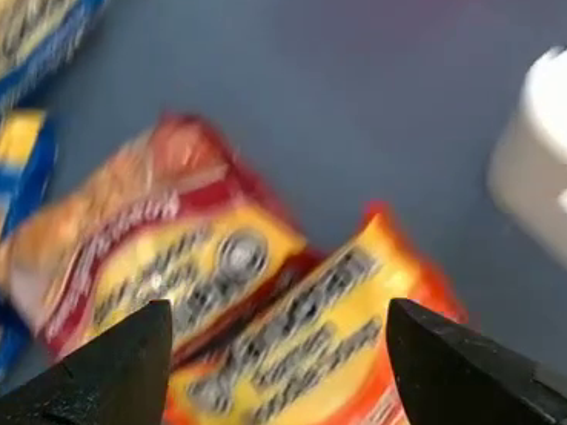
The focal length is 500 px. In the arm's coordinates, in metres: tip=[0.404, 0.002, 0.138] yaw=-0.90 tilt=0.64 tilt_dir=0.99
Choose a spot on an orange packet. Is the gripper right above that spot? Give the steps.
Orange packet: at (348, 382)
Going straight down, the gripper lands at: (328, 344)
Gap right in the picture ≈ 0.007 m
Gap up in the picture ≈ -0.014 m
Picture right, in the arm's axes = (cos(yaw), sin(yaw)) = (cos(-0.90), sin(-0.90)) = (0.622, -0.783)
Picture up, in the arm's axes = (-sin(yaw), cos(yaw)) = (0.783, 0.622)
Move = gap right × picture right + gap up × picture up = 0.007 × (0.622, -0.783) + (-0.014) × (0.783, 0.622) = (-0.007, -0.014) m
New position = tip + move = (0.404, 0.002) + (-0.007, -0.014) = (0.397, -0.012) m
Distance to move = √((-0.007)² + (-0.014)²) = 0.016 m
Lined up (within 0.02 m)? 0.016 < 0.02, so yes
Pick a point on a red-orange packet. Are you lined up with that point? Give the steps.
Red-orange packet: at (146, 267)
Going straight down, the gripper lands at: (328, 344)
Gap right in the picture ≈ -0.079 m
Gap up in the picture ≈ 0.034 m
Picture right, in the arm's axes = (cos(yaw), sin(yaw)) = (cos(-0.90), sin(-0.90)) = (0.622, -0.783)
Picture up, in the arm's axes = (-sin(yaw), cos(yaw)) = (0.783, 0.622)
Move = gap right × picture right + gap up × picture up = -0.079 × (0.622, -0.783) + 0.034 × (0.783, 0.622) = (-0.023, 0.083) m
New position = tip + move = (0.404, 0.002) + (-0.023, 0.083) = (0.381, 0.085) m
Distance to move = √((-0.023)² + 0.083²) = 0.086 m
Lined up (within 0.02 m)? 0.086 ≥ 0.02, so no
